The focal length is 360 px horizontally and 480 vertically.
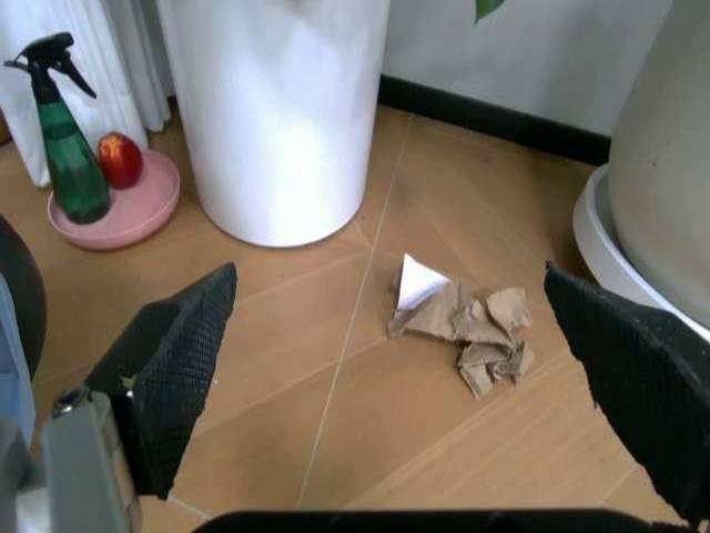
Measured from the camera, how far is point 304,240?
634 millimetres

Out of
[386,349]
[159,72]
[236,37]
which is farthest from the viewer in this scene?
[159,72]

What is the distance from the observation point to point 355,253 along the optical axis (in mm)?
647

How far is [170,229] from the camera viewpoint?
2.095ft

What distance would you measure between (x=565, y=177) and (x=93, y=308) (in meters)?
0.983

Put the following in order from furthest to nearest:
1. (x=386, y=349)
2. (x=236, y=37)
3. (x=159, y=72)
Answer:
(x=159, y=72), (x=386, y=349), (x=236, y=37)

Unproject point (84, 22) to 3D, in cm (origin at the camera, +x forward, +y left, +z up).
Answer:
(57.9, 44.0, 30.4)

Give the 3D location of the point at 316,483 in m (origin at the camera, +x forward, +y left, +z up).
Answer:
(0.430, 0.042, -0.196)

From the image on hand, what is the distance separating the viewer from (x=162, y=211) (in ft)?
2.036

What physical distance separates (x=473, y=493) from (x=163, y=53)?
0.861m

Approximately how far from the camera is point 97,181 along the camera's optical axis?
60.5cm

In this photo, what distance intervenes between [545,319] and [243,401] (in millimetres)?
497

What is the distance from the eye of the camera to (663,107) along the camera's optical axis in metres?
0.470

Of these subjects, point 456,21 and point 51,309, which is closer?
point 51,309

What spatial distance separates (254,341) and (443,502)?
1.001ft

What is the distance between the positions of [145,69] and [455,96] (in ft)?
2.331

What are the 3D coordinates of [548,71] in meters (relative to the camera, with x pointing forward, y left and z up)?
(0.827, -0.465, 0.347)

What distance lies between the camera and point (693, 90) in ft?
1.413

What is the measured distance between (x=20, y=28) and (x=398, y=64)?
29.48 inches

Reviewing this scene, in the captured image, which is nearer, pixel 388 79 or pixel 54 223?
pixel 54 223

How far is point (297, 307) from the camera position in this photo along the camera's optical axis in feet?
1.875

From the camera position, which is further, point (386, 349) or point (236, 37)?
point (386, 349)

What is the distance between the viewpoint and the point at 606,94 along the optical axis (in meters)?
0.813
